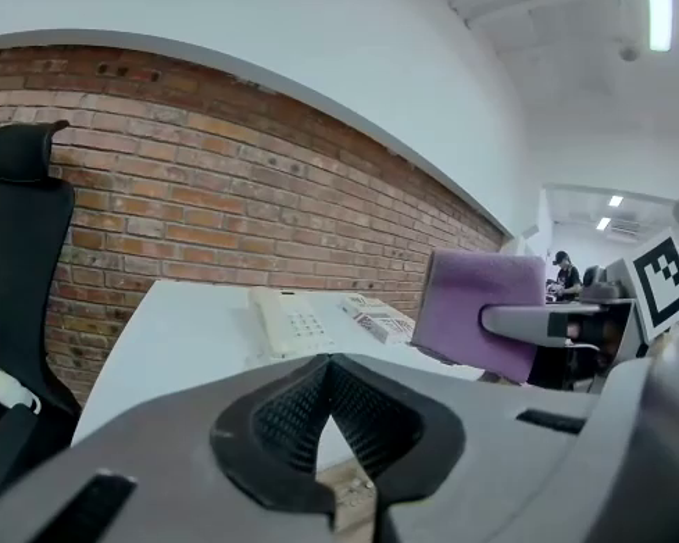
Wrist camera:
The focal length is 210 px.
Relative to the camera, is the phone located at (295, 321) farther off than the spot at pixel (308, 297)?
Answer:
no
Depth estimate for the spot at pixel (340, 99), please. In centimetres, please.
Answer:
It's about 55.9 centimetres away.
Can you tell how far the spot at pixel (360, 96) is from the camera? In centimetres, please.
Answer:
It's 59.2 centimetres away.
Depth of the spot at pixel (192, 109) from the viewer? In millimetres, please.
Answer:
About 442 millimetres from the camera.
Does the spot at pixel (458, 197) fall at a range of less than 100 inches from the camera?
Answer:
yes
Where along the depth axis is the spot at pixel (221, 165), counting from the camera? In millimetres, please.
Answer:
Close to 550 millimetres.
